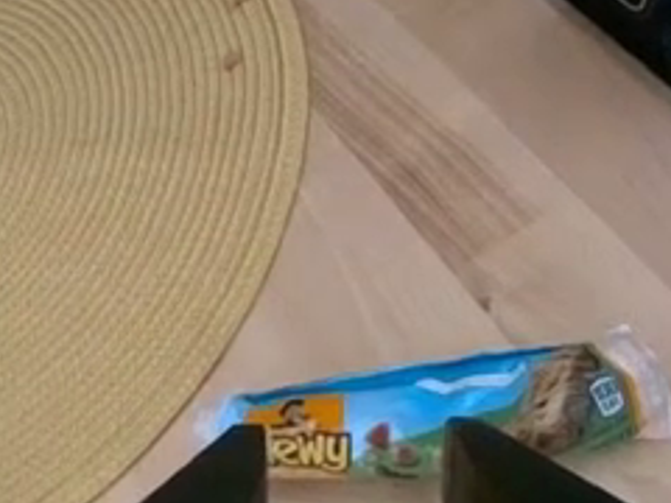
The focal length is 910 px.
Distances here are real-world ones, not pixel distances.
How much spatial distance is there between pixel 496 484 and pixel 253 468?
2.4cm

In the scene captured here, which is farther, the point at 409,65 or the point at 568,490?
the point at 409,65

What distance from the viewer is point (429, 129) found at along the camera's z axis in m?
0.334

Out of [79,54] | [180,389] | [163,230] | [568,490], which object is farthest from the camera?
[79,54]

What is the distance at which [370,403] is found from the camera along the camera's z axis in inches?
10.31

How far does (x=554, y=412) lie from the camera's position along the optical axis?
24.8cm

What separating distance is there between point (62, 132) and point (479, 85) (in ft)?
0.551

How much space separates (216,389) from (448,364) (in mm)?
79

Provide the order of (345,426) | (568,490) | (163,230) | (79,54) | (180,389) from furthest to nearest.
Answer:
1. (79,54)
2. (163,230)
3. (180,389)
4. (345,426)
5. (568,490)

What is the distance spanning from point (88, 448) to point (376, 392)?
10.3cm

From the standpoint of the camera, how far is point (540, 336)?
28.6 cm

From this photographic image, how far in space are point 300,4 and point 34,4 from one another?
0.130 meters

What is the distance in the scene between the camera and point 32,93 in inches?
15.18

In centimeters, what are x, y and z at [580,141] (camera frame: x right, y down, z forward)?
(8.2, -3.7, 32.0)

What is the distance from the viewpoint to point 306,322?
30.5cm

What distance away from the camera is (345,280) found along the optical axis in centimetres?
30.9

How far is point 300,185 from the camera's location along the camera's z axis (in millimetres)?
334

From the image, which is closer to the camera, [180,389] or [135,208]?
[180,389]

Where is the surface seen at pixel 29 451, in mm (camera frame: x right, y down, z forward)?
(-106, 69, 300)

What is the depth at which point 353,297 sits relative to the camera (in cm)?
30.5

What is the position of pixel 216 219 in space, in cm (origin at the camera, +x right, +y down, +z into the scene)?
(-4.4, -1.2, 33.2)

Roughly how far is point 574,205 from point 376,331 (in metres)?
0.077

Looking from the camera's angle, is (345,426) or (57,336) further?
(57,336)
